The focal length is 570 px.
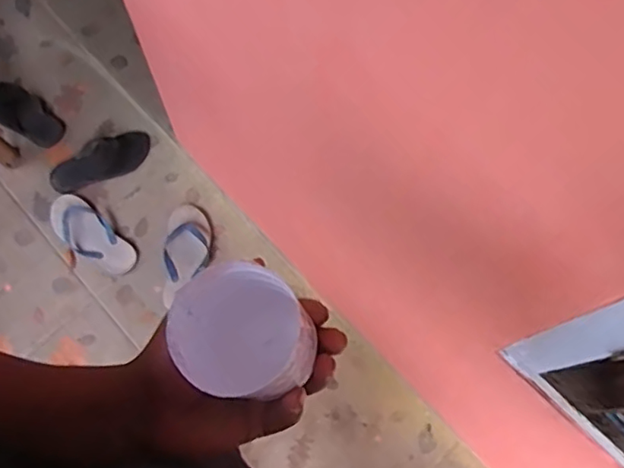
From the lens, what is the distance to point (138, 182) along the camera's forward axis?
138.7 centimetres

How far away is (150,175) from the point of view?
1.391m

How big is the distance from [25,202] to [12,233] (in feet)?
0.402

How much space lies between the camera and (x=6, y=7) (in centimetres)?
152.1

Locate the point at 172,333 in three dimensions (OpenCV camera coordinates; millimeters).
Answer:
(-70, 50, 284)

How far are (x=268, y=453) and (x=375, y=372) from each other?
292 mm

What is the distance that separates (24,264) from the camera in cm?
134.3

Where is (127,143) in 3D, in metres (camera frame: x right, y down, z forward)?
(-0.460, -0.224, 1.404)

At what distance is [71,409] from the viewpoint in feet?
1.186

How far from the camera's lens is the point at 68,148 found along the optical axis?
139.1cm

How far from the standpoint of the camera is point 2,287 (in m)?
1.340

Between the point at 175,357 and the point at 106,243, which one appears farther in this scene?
the point at 106,243

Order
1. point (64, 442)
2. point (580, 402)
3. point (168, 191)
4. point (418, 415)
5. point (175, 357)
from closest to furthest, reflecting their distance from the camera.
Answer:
point (175, 357), point (64, 442), point (580, 402), point (418, 415), point (168, 191)

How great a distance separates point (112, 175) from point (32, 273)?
0.991ft

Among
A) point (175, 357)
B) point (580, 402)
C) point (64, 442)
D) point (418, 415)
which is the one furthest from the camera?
point (418, 415)

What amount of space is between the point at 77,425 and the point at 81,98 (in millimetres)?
1275

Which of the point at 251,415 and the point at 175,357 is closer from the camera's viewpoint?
the point at 175,357

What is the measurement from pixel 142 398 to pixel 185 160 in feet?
3.637

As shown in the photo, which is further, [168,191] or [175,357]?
[168,191]

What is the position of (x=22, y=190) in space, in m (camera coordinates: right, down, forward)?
(-0.730, -0.110, 1.409)

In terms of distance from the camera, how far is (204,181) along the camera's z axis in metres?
1.401

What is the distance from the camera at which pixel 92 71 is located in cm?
146.5

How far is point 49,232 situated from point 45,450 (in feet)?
3.604
